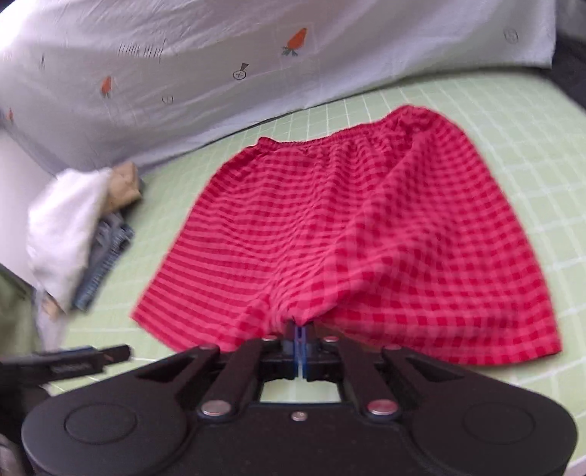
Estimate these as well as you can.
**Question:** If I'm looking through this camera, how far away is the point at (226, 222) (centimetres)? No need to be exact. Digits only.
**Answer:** 40

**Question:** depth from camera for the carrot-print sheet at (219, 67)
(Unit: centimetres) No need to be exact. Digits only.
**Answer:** 51

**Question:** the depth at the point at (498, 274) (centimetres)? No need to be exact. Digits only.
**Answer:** 20

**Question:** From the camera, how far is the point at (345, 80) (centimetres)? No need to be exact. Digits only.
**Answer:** 51

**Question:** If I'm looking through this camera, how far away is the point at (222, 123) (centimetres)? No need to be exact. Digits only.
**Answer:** 63

